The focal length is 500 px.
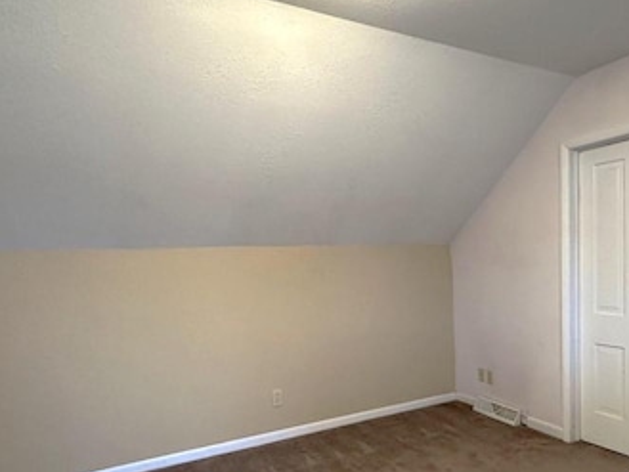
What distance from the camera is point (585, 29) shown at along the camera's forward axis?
8.06ft

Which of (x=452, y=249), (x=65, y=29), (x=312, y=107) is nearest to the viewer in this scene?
(x=65, y=29)

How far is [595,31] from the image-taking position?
247 centimetres

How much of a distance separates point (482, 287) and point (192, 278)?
2.19m

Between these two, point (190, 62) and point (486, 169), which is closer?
point (190, 62)

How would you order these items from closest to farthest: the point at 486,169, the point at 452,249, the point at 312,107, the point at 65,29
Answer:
the point at 65,29
the point at 312,107
the point at 486,169
the point at 452,249

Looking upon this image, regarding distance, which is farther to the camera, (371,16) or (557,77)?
(557,77)

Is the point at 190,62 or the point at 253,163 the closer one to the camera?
the point at 190,62

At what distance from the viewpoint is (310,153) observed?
315cm

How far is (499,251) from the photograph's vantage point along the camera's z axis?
3696mm

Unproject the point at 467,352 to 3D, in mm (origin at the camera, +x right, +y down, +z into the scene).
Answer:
(1327, 1008, 4086)

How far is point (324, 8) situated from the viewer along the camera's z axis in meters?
2.40

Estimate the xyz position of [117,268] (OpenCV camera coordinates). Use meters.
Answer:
(-1.16, 0.22, 3.31)

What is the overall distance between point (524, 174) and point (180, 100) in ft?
7.48

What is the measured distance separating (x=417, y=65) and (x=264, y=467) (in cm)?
256

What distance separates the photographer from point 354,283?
3.96m

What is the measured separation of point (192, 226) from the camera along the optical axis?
335 centimetres

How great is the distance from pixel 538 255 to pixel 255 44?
222 centimetres

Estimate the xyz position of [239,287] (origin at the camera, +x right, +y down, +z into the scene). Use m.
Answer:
(-0.48, 0.38, 3.59)

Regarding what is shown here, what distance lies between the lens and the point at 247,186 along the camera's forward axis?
127 inches

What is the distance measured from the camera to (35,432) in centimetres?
305

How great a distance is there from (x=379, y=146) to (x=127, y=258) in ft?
5.63

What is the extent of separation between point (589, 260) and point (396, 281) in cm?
156
